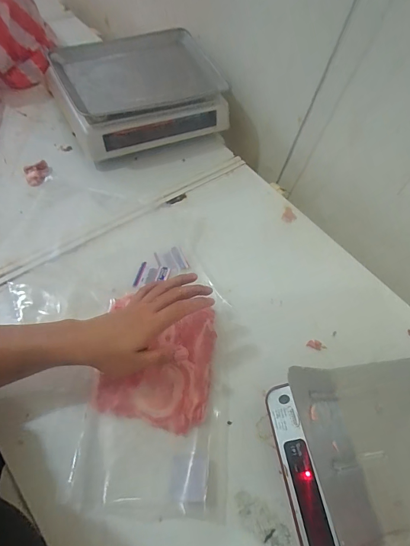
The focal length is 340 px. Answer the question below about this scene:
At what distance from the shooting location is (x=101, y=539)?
0.40m

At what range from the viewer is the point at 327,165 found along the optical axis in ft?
2.40

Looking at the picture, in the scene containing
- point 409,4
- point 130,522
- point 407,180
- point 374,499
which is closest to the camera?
point 374,499

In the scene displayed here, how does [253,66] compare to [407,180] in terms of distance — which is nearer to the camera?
[407,180]

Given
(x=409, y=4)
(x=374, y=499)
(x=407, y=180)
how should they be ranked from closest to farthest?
(x=374, y=499) < (x=409, y=4) < (x=407, y=180)

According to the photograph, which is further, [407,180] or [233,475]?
[407,180]

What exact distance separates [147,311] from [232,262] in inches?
9.71

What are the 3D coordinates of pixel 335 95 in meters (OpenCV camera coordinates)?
(0.238, -0.324, 0.624)

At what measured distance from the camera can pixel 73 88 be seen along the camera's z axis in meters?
0.68

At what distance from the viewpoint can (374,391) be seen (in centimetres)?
42.6

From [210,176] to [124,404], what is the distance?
0.48 meters

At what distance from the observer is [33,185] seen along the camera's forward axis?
25.71 inches

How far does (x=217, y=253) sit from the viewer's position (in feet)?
2.07

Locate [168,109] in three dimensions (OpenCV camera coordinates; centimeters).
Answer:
(-7.4, -33.4, 69.6)

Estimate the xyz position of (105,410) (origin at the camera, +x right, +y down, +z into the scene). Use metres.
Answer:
(-0.133, 0.183, 0.455)

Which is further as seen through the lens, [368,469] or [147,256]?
[147,256]

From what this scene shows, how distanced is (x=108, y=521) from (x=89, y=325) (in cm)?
23.5

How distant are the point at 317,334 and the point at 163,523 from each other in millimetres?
346

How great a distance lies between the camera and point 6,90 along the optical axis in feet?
2.53

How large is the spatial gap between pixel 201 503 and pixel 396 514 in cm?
22.0

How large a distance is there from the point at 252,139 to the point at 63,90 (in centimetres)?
42.7

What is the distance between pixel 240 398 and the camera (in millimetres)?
497

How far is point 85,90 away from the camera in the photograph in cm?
71.1
